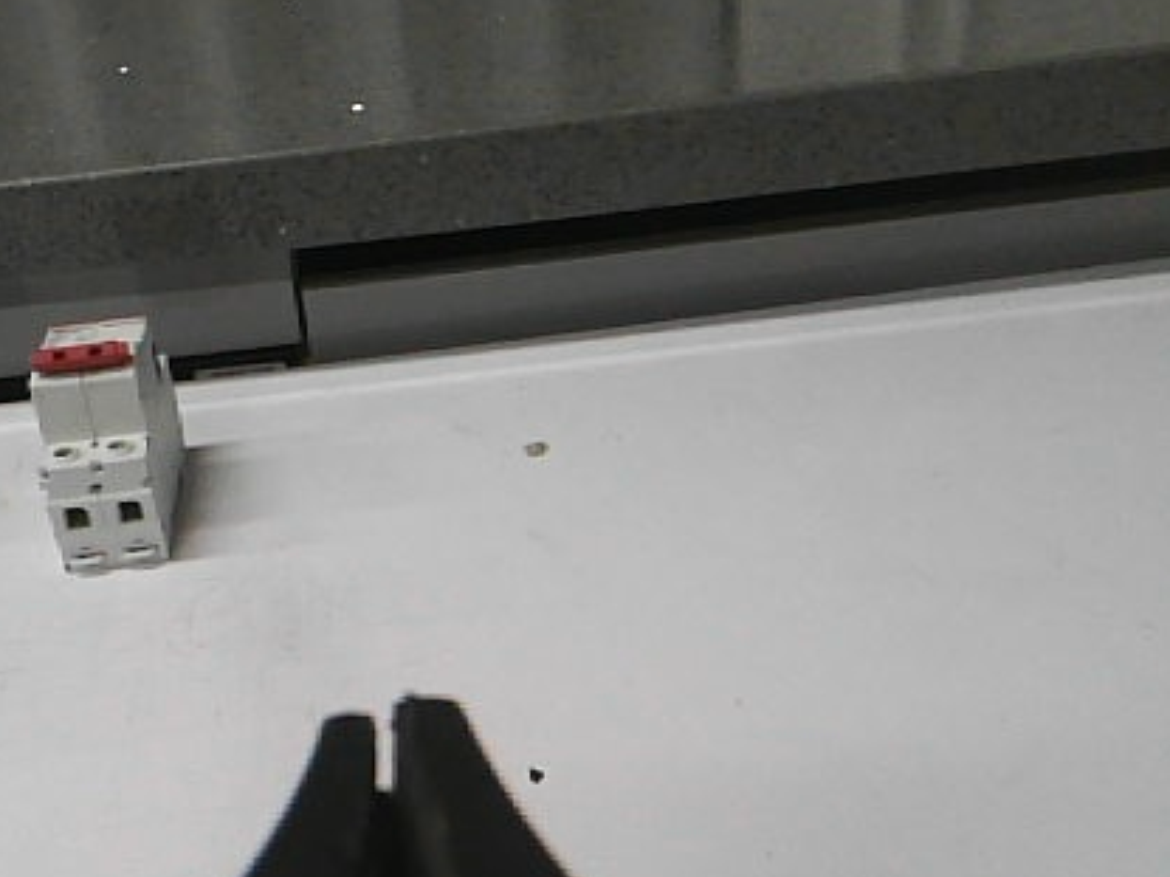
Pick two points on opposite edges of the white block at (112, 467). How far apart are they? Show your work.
Physical span ≈ 8.4 cm
Edges: (95, 321), (124, 568)
Span in the image = √((124 - 95)² + (568 - 321)²) = 249 px
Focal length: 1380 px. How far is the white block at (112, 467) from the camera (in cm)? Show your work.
Distance = focal length · physical span / span in the image = 1380 · 8.4 / 249 = 46.6 cm
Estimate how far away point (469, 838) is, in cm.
9.0
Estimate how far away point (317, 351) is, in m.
0.576
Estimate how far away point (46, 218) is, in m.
0.532
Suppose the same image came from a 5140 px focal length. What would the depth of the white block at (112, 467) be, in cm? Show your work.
Distance = focal length · physical span / span in the image = 5140 · 8.4 / 249 = 173.4 cm
